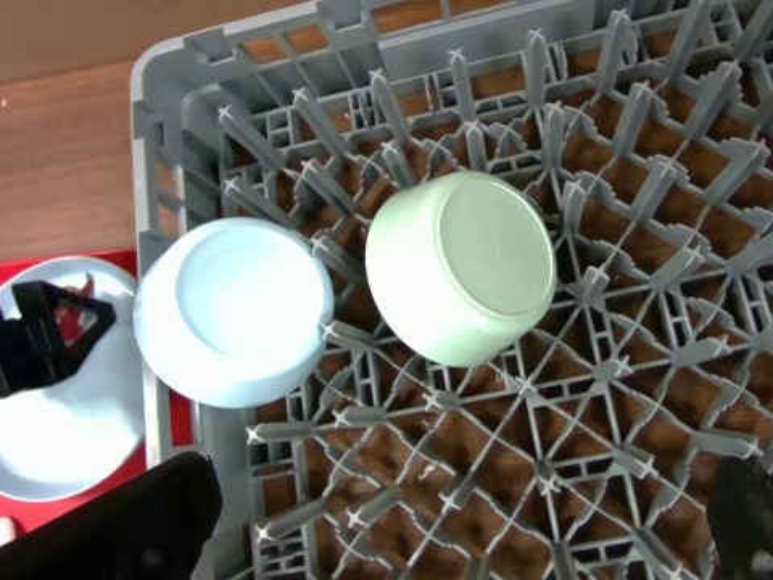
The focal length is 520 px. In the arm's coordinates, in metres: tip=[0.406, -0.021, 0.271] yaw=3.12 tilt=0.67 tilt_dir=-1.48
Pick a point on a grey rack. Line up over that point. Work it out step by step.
Grey rack: pixel (282, 136)
Spot straight below the gripper: (496, 430)
Gap right in the image ≈ -0.171 m
Gap up in the image ≈ 0.228 m
Image right, in the arm's axes = (cos(yaw), sin(yaw)) = (cos(3.12), sin(3.12)) = (-1.000, 0.022)
Image up, in the arm's axes = (-sin(yaw), cos(yaw)) = (-0.022, -1.000)
Move = gap right × image right + gap up × image up = -0.171 × (-1.000, 0.022) + 0.228 × (-0.022, -1.000) = (0.166, -0.232) m
New position = tip + move = (0.406, -0.021) + (0.166, -0.232) = (0.572, -0.253) m
Distance to move = √(0.166² + (-0.232)²) = 0.285 m
Lined up before the move (within 0.02 m)? 0.285 ≥ 0.02, so no
